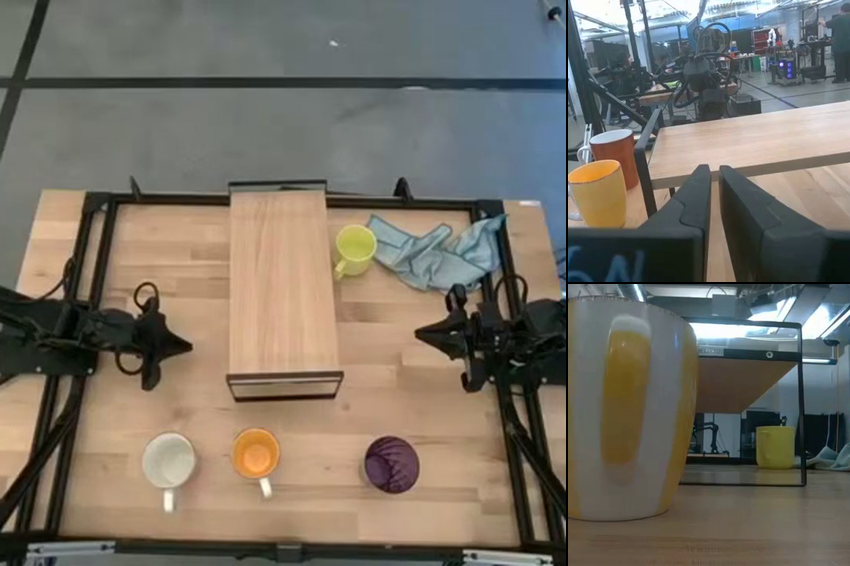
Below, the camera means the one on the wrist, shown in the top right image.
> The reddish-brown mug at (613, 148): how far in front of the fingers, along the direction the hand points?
about 37.6 centimeters
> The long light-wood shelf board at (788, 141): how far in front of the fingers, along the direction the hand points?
about 18.0 centimeters
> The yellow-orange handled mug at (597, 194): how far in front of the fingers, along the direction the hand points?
about 23.5 centimeters
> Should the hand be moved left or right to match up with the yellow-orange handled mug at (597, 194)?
left
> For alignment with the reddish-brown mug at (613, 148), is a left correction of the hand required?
yes
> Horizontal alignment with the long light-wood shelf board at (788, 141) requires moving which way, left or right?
right
